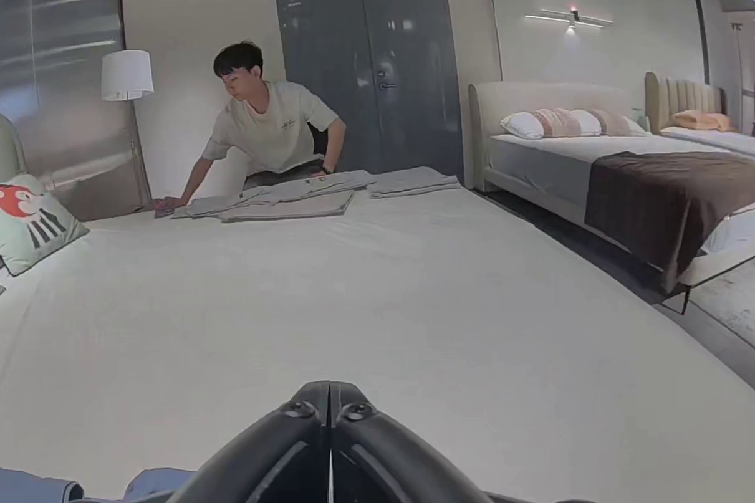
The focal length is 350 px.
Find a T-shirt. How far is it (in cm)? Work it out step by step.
Location: (278, 141)
Endpoints: (223, 109), (313, 145)
Apparent size = sqrt((313 - 223)^2 + (145 - 109)^2) = 97 px
True size: about 46.5 cm
Distance = focal length * true size / apparent size = 350 * 46.5 / 97 = 167.8 cm
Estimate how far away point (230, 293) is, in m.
0.603
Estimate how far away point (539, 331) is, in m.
0.401
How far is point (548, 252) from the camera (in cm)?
60.1
